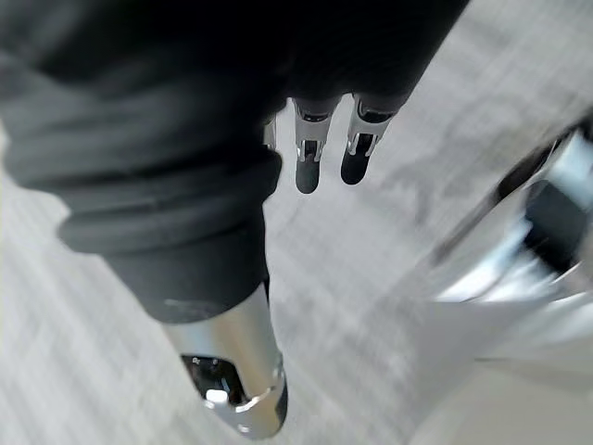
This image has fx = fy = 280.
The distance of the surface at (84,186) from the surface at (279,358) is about 3.2 inches.
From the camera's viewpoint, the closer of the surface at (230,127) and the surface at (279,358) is the surface at (230,127).
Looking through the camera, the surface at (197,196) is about 2.4 inches away.
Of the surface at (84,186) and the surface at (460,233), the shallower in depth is the surface at (84,186).
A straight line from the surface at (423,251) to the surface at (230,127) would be 18.5 inches long.
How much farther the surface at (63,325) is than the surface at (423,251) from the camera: 14.1 inches.
